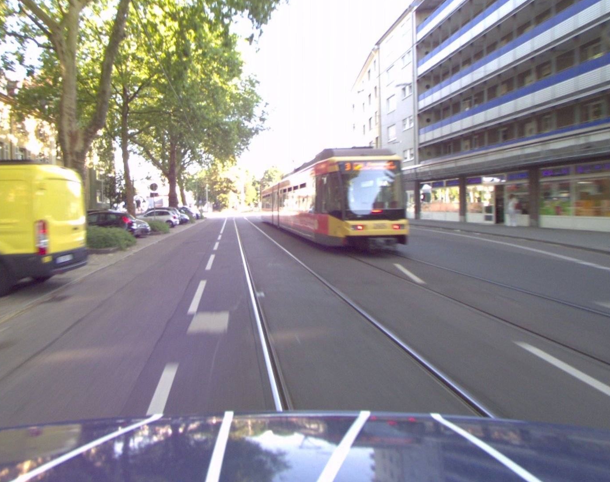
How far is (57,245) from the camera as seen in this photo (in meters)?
6.91

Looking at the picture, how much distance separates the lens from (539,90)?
22246 mm

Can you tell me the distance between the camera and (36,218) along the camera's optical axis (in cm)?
636

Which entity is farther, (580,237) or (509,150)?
(509,150)

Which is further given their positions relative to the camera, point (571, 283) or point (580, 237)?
point (580, 237)

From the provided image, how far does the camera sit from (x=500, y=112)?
82.2 feet

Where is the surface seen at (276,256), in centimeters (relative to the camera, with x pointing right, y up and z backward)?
(-104, -45, -1297)

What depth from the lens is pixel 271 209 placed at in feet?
93.3

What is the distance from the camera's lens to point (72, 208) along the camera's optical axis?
24.9 ft

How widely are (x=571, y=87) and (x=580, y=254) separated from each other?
1315 centimetres

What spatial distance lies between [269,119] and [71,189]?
39823mm

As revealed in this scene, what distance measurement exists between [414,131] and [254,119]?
16555mm

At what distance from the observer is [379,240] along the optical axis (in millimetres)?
12429

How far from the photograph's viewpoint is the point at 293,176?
18.6 m

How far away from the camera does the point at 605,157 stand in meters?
19.0

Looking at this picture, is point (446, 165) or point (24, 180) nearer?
point (24, 180)

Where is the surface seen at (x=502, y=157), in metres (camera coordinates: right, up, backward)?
(9.85, 4.46, -22.95)

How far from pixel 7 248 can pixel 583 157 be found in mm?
20932

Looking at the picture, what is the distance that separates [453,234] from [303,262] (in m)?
12.1

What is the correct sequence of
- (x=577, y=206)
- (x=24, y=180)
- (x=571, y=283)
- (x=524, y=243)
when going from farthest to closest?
(x=577, y=206) → (x=524, y=243) → (x=571, y=283) → (x=24, y=180)

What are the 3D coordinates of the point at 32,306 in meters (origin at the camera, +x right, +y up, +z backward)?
(-5.02, -1.22, -6.65)

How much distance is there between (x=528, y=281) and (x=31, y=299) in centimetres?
998

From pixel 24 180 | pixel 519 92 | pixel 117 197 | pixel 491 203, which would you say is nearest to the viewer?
pixel 24 180
